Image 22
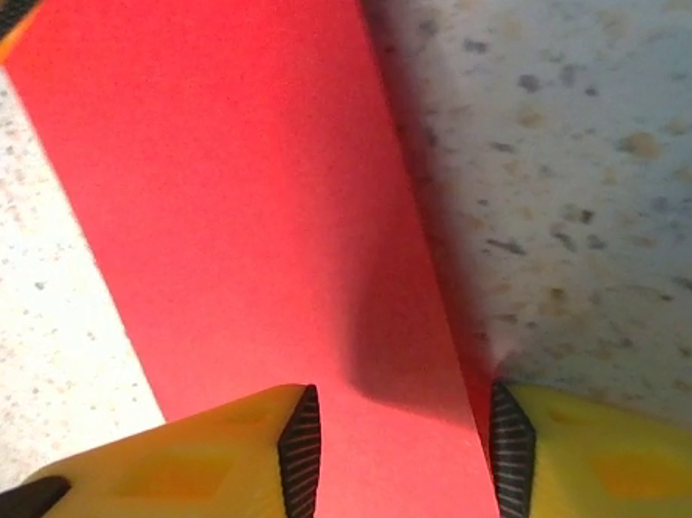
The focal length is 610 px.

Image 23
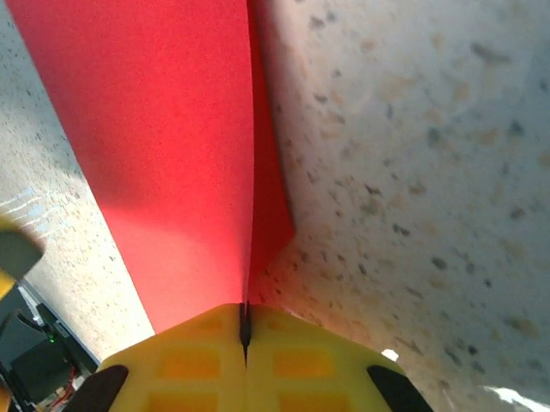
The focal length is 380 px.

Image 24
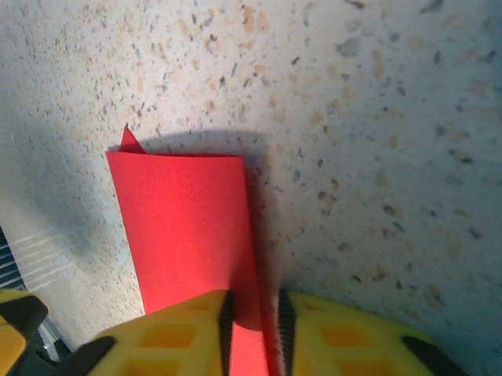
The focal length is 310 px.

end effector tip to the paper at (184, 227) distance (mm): 39
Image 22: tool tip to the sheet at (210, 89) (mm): 60
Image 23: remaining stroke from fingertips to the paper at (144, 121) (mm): 38
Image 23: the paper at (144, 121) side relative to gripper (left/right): left
